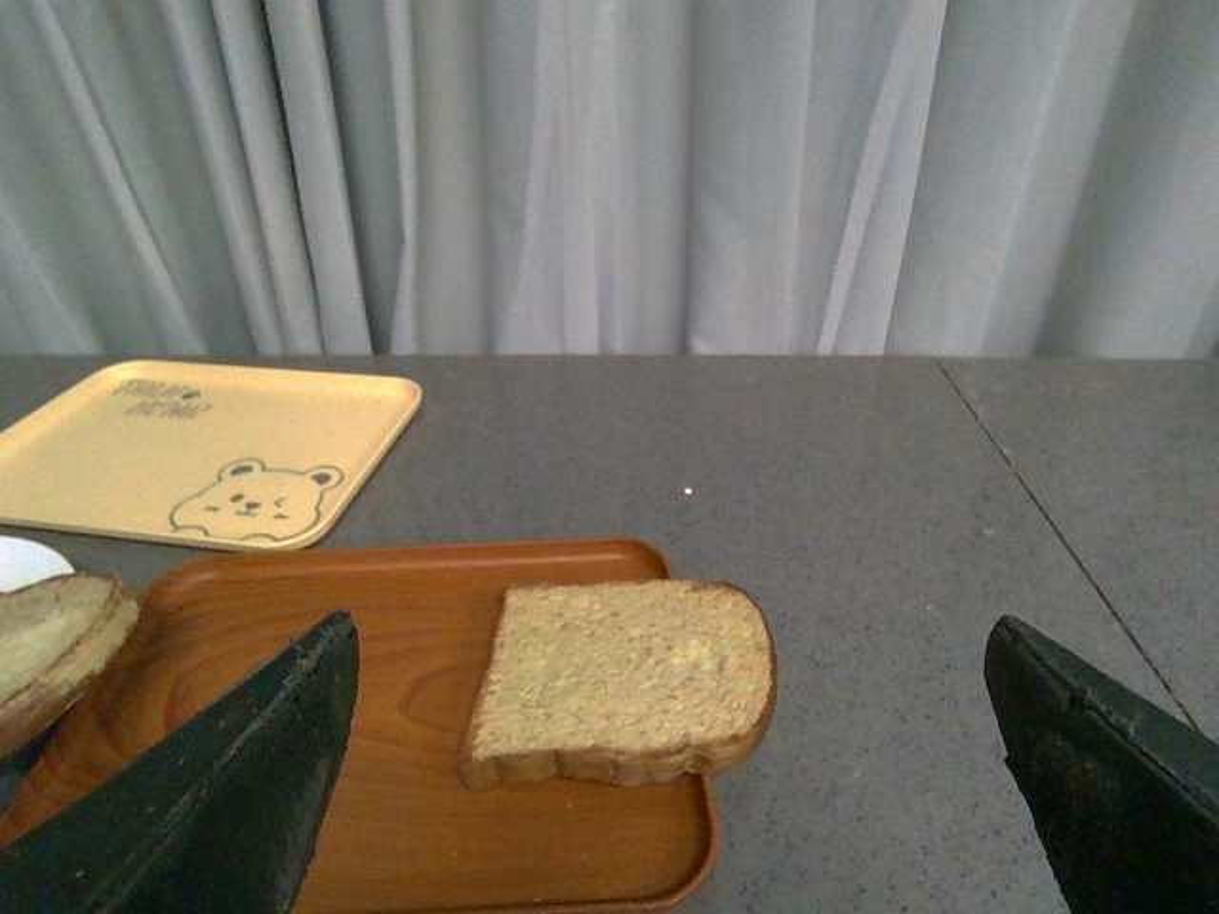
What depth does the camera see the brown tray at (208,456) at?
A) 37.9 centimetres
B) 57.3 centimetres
B
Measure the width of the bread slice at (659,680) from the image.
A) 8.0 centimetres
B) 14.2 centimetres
B
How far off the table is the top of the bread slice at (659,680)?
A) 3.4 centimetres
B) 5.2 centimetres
A
